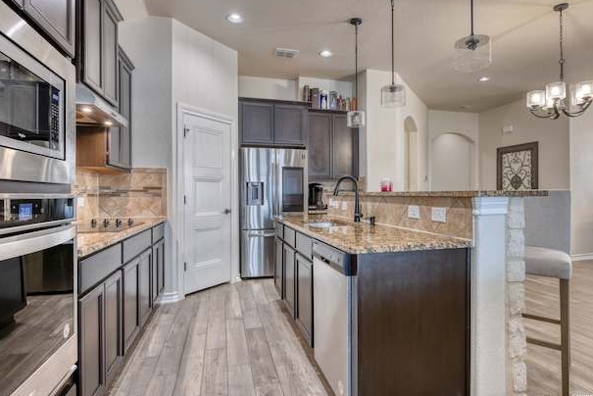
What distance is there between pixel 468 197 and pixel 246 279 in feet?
10.5

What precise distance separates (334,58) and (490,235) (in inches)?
137

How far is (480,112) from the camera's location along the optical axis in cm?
688

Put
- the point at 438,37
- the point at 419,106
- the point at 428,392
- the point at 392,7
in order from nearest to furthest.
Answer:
the point at 428,392 → the point at 392,7 → the point at 438,37 → the point at 419,106

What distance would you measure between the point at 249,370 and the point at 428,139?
6119mm

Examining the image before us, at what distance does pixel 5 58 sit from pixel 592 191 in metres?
7.33

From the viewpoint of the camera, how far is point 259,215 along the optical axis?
4.13 m

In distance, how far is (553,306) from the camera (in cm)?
293

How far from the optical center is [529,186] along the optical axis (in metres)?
5.70

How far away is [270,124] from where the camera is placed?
4370 mm

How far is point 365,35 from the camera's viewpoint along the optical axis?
3.64m

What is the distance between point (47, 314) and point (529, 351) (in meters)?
2.88

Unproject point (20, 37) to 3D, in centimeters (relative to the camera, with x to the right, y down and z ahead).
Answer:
(-88, -51, 96)

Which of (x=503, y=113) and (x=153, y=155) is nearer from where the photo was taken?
(x=153, y=155)

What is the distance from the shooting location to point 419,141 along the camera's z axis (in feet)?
19.2

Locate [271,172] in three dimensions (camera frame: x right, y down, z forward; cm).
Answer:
(-35, -36, 416)

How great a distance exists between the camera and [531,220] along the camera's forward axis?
6.82ft

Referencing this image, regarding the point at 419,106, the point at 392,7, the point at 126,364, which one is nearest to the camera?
the point at 126,364

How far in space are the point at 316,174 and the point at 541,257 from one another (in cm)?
327

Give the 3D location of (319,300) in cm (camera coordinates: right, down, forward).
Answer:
(14, 62, 182)

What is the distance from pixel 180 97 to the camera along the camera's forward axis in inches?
130

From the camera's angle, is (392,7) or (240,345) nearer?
(240,345)
